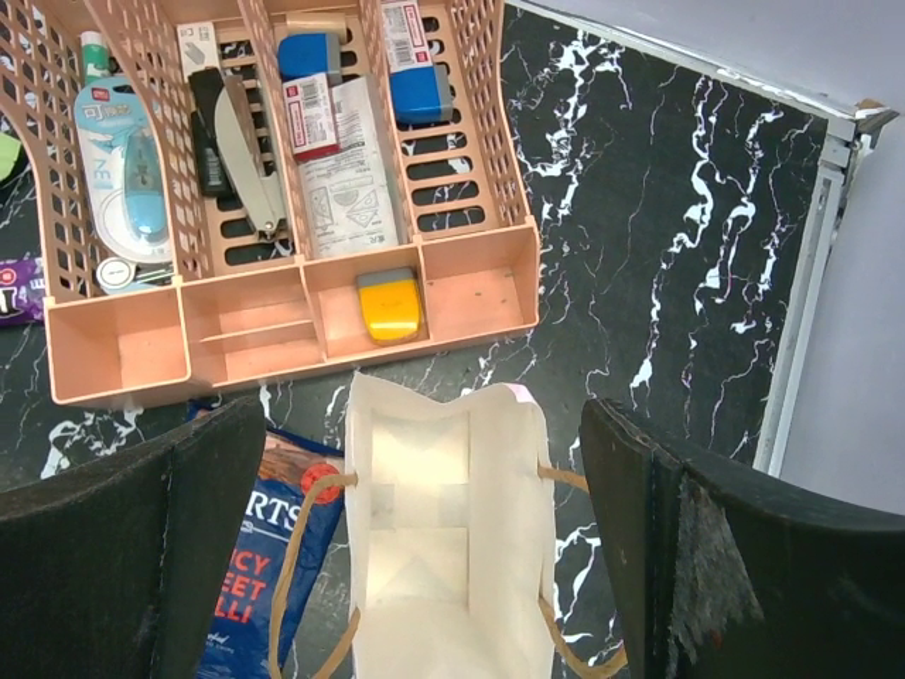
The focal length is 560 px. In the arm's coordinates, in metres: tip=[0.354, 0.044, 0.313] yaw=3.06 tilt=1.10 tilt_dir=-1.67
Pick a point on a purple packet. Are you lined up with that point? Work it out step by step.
Purple packet: at (20, 275)
Spot straight below the gripper: (415, 448)
Gap right in the image ≈ -0.298 m
Gap up in the image ≈ 0.124 m
Image right, in the arm's axes = (cos(yaw), sin(yaw)) = (cos(3.06), sin(3.06)) = (-0.997, 0.082)
Image up, in the arm's axes = (-sin(yaw), cos(yaw)) = (-0.082, -0.997)
Move = gap right × image right + gap up × image up = -0.298 × (-0.997, 0.082) + 0.124 × (-0.082, -0.997) = (0.287, -0.148) m
New position = tip + move = (0.354, 0.044) + (0.287, -0.148) = (0.641, -0.104) m
Length of the move = √(0.287² + (-0.148)²) = 0.323 m
Lined up (within 0.02 m)? 0.323 ≥ 0.02, so no
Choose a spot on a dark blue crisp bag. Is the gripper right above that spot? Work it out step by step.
Dark blue crisp bag: at (293, 463)
Spot straight below the gripper: (415, 448)
Gap right in the image ≈ -0.091 m
Gap up in the image ≈ -0.011 m
Image right, in the arm's axes = (cos(yaw), sin(yaw)) = (cos(3.06), sin(3.06)) = (-0.997, 0.082)
Image up, in the arm's axes = (-sin(yaw), cos(yaw)) = (-0.082, -0.997)
Move = gap right × image right + gap up × image up = -0.091 × (-0.997, 0.082) + (-0.011) × (-0.082, -0.997) = (0.092, 0.004) m
New position = tip + move = (0.354, 0.044) + (0.092, 0.004) = (0.446, 0.048) m
Length of the move = √(0.092² + 0.004²) = 0.092 m
Lined up (within 0.02 m)? 0.092 ≥ 0.02, so no
